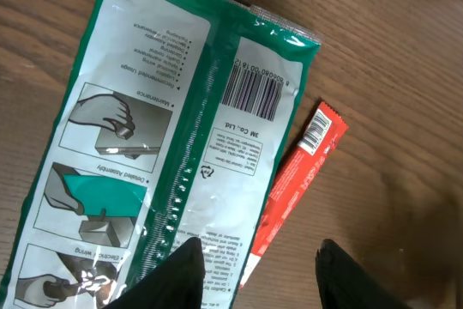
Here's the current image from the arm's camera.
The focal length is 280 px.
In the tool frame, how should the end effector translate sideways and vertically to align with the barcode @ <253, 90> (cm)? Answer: left 0.3 centimetres, up 2.9 centimetres
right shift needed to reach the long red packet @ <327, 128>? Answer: yes
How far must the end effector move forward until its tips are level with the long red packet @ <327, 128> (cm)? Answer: 13.1 centimetres
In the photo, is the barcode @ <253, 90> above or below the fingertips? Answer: above
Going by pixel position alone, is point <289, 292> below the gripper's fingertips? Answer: yes
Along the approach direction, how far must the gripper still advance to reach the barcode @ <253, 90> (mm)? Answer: 112 millimetres
